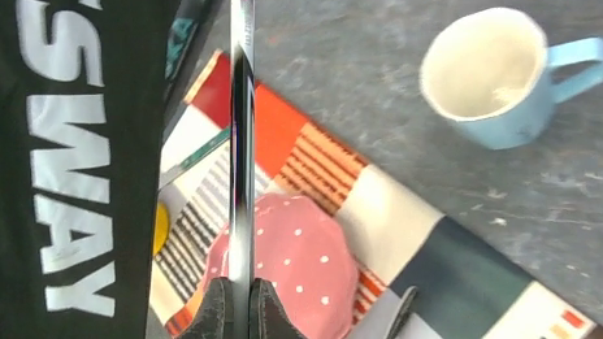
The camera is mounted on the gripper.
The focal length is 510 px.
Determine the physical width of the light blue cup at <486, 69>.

approx. 11.7 cm

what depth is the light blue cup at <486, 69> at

approx. 38.5 cm

